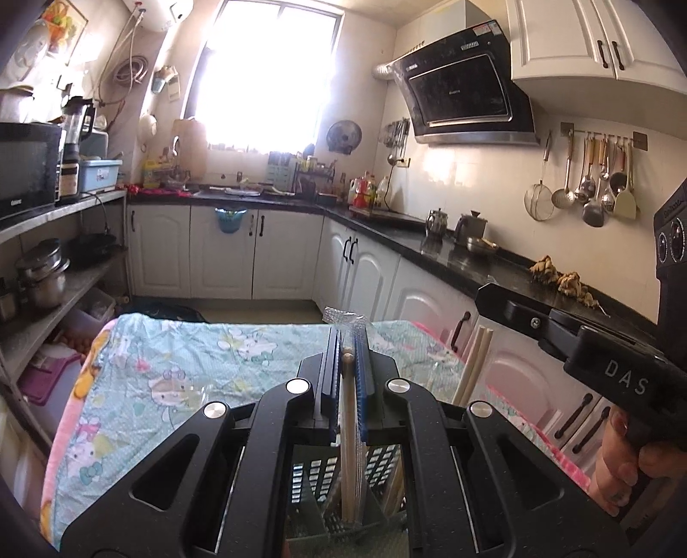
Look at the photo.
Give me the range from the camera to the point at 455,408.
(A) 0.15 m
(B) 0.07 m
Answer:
B
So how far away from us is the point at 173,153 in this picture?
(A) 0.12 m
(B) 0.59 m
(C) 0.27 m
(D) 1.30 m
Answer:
D
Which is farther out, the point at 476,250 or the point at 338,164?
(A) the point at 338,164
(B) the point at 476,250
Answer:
A
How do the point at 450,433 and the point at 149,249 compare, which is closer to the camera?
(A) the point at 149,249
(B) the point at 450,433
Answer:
B
